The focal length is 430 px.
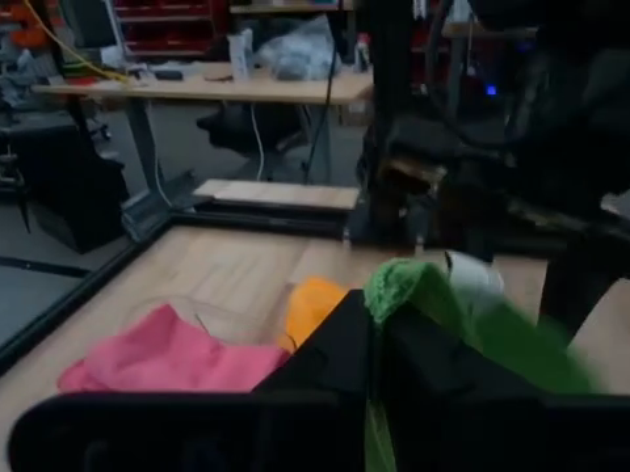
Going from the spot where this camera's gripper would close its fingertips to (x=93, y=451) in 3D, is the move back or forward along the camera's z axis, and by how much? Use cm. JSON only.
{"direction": "back", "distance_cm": 7.2}

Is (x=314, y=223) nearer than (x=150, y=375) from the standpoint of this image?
No

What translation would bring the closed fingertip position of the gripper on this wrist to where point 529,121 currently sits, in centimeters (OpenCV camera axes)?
(9.5, -8.0, 10.5)

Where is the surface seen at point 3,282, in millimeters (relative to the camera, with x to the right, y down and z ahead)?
(-1454, 219, 2051)

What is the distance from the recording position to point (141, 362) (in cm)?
32.1

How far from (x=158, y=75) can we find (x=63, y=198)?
795mm

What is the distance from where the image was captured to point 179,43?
4289 millimetres

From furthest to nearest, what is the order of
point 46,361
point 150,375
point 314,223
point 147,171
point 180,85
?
point 147,171 > point 180,85 > point 314,223 > point 46,361 > point 150,375

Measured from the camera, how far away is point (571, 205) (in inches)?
8.40

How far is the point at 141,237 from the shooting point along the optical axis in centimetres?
67.4

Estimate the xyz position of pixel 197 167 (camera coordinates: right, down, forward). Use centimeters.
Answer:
(-77.9, -45.9, 288.6)

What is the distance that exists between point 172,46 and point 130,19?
487mm

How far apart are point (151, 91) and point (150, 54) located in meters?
2.695

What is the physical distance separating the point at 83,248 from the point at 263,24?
1504mm

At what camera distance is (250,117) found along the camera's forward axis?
2.360m

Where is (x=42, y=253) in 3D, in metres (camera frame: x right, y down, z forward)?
(-1.398, 0.092, 2.252)

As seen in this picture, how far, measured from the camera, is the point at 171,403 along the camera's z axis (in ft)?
0.117

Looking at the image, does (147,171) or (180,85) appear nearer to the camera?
(180,85)

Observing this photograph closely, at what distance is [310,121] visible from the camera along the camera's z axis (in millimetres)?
2490

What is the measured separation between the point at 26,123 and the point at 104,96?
1.200ft

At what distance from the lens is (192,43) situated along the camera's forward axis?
4248 mm

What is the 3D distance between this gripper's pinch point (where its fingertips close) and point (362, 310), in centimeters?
1.9

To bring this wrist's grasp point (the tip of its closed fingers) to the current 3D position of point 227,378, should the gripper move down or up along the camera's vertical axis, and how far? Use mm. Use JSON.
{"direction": "down", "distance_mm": 80}

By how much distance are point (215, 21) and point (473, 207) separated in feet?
14.760

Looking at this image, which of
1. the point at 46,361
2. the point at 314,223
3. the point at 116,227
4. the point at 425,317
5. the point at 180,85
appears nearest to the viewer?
the point at 425,317

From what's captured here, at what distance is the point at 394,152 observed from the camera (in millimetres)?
223

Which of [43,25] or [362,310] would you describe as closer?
[362,310]
